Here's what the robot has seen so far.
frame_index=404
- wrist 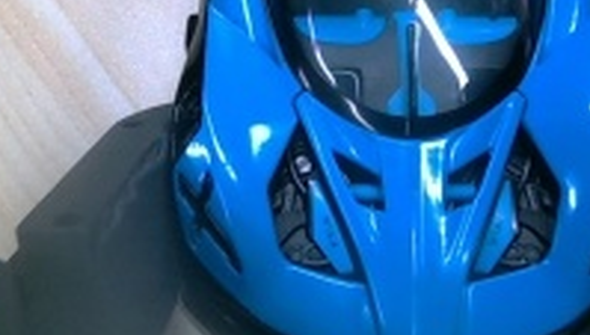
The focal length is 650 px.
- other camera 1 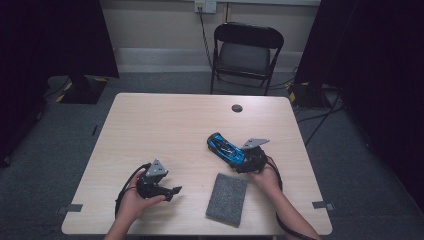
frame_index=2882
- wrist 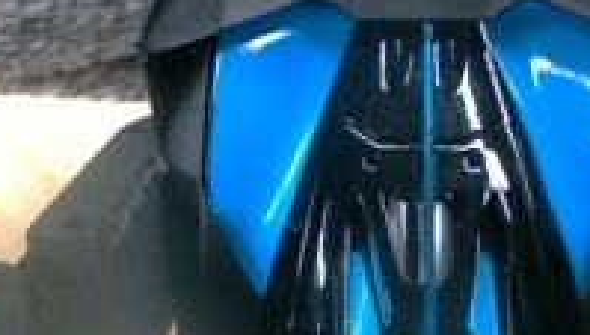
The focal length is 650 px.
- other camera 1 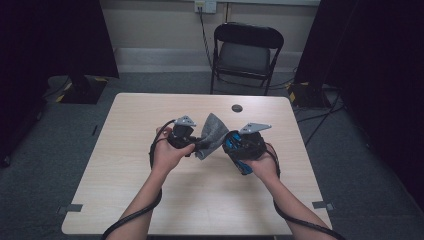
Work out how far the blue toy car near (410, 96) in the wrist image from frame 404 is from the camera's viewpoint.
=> 7.8 centimeters
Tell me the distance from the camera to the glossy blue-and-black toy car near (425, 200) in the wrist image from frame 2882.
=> 7.2 centimeters
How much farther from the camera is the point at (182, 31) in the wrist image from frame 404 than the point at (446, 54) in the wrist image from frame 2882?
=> 5.4 centimeters
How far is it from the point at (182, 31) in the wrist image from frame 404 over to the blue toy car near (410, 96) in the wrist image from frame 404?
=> 6.3 centimeters
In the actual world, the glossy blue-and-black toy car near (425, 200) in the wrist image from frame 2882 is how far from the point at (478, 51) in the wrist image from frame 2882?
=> 1.8 centimeters
